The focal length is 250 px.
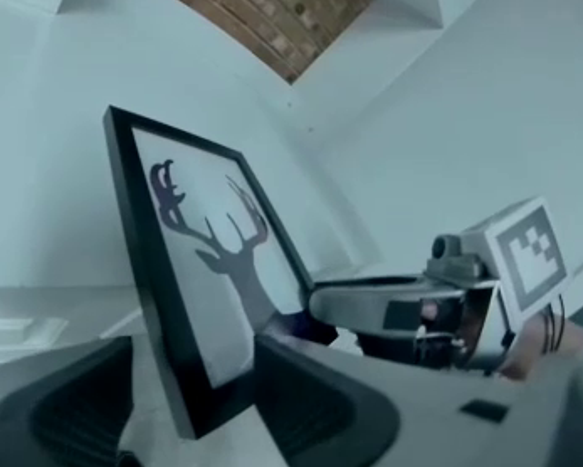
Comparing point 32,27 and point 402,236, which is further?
point 402,236

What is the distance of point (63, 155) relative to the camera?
9.8 centimetres

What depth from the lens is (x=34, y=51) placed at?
0.11m

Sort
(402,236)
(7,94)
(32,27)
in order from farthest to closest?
1. (402,236)
2. (32,27)
3. (7,94)

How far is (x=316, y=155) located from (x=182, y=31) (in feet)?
1.59

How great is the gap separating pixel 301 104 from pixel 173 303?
0.81 metres

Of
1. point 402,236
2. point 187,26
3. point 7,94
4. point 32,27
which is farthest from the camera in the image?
point 402,236

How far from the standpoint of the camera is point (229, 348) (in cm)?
11.2

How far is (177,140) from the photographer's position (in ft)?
0.57

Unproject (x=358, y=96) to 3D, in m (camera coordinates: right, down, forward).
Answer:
(0.207, -0.374, 0.690)

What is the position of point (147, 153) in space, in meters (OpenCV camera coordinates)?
(-0.089, -0.052, 0.138)

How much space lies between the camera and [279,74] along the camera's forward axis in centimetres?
82.5

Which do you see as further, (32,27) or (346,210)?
(346,210)

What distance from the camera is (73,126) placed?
0.11 m

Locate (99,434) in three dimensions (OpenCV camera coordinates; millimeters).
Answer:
(-54, 68, 55)

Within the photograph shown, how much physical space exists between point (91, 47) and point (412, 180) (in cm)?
69.4

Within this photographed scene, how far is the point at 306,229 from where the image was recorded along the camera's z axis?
333mm

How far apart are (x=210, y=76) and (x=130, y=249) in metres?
0.47

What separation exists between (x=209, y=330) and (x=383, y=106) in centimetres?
72.5

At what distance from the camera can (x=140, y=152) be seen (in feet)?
0.44

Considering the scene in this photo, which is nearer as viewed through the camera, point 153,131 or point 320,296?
point 153,131

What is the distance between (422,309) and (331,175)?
23.61 inches

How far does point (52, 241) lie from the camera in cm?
7.9
